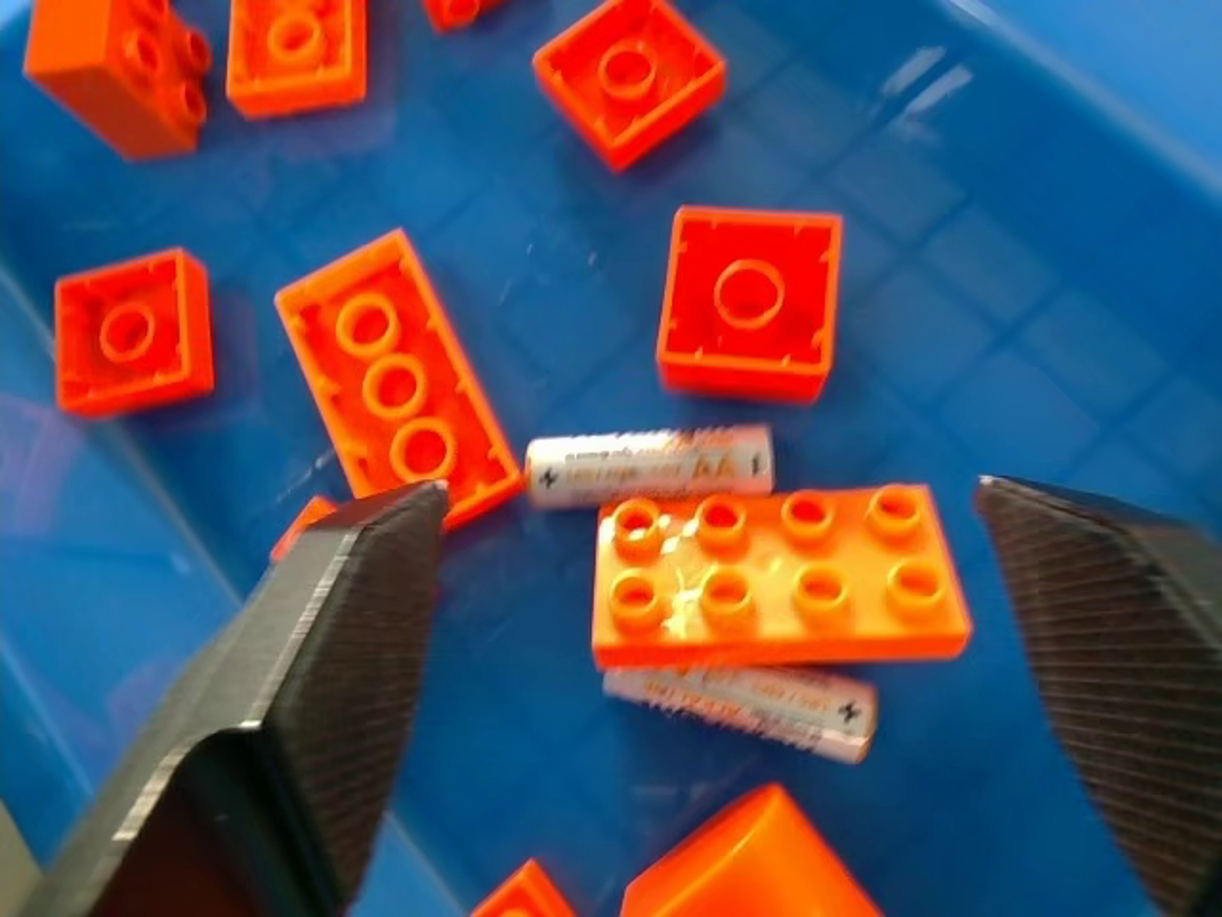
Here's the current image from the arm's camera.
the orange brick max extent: 5.8 centimeters
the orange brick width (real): 2.9 centimeters
